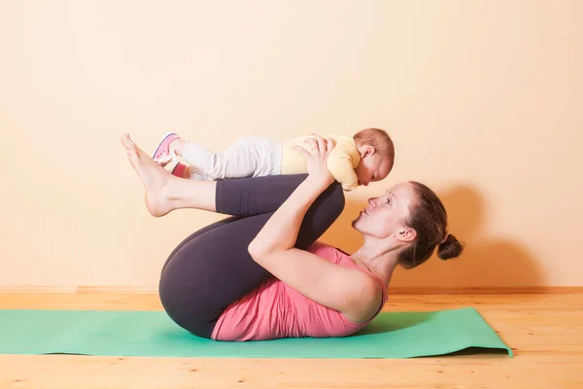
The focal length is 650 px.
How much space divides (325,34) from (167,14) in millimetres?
851

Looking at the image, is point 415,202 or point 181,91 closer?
point 415,202

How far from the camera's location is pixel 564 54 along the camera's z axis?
3.60 meters

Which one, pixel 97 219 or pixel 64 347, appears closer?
pixel 64 347

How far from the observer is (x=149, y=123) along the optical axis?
3.54 metres

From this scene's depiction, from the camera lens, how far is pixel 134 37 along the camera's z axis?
138 inches

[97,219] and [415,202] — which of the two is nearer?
[415,202]

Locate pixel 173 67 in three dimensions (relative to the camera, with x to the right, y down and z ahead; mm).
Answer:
(-637, -684, 3527)

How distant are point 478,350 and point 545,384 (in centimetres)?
37

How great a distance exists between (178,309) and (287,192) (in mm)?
618

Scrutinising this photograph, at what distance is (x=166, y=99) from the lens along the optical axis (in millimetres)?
3539

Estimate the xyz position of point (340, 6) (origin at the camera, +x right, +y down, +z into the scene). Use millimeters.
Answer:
(264, -1013, 3521)

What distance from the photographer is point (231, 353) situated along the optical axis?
245 cm

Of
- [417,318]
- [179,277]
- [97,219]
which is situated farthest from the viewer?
[97,219]

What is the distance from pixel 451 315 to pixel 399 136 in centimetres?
104

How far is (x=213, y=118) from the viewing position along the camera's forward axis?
3.55 metres

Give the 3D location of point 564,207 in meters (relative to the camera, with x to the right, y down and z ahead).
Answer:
(1.53, 0.07, 3.68)

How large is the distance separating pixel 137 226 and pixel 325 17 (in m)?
1.53

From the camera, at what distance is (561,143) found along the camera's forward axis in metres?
3.64

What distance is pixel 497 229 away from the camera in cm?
369

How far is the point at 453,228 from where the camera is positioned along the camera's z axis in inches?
145

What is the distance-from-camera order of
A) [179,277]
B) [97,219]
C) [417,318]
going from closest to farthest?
[179,277], [417,318], [97,219]

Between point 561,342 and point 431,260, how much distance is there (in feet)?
3.54
